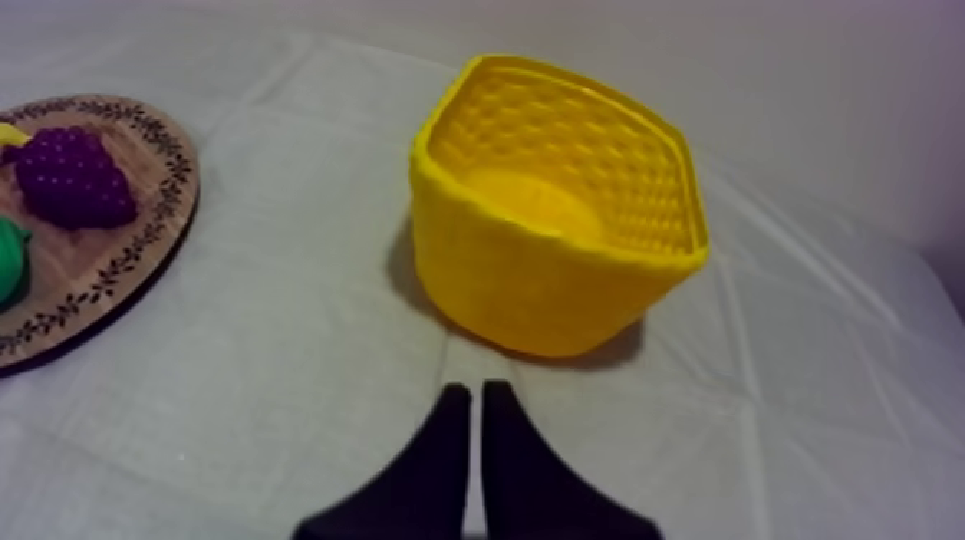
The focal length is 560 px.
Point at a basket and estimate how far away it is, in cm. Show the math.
Pixel: (532, 287)
Edges: (411, 152), (687, 277)
Size in the image = √((687 - 411)² + (277 - 152)²) = 303 px
Physical size ≈ 16.0 cm
Depth = focal length × physical size / size in the image = 560 × 16.0 / 303 = 29.6 cm
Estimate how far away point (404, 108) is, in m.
0.515
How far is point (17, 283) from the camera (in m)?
0.246
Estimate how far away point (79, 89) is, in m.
0.408
